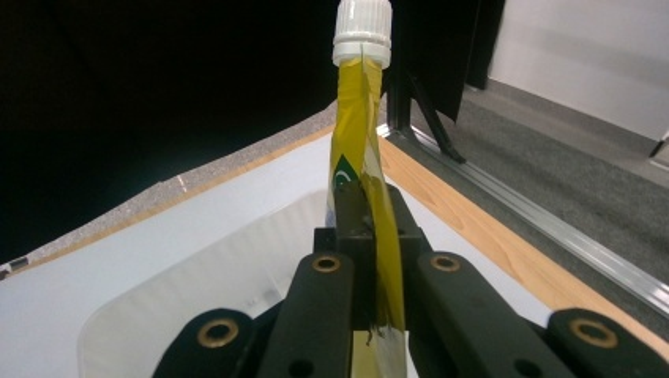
Is point <270, 205> at a shallower depth than point <534, 166>?
A) Yes B) No
A)
Camera distance of point <534, 25>?
A) 2.53 m B) 4.43 m C) 7.76 m D) 1.44 m
D)
Would you say point <661, 166> or point <631, 323> is farther from the camera?
A) point <661, 166> B) point <631, 323>
A)
i need the depth for point <235, 161>
A) 0.24 m B) 1.52 m C) 0.44 m D) 0.82 m
B)
Where along the depth axis is point <433, 170>, counting from the camera?
A) 0.98 m B) 2.85 m C) 1.40 m D) 2.00 m
C)
